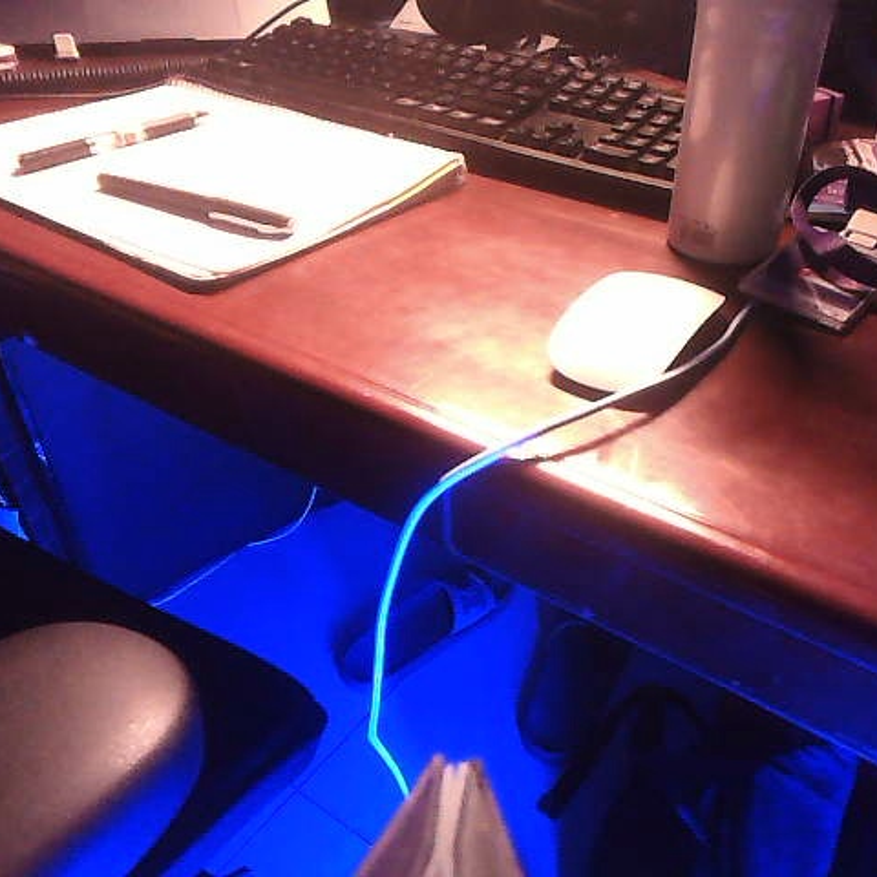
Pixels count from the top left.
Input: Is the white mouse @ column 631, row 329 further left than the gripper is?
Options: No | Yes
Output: No
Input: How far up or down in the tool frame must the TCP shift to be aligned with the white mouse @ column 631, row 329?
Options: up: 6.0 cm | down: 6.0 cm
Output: down: 6.0 cm
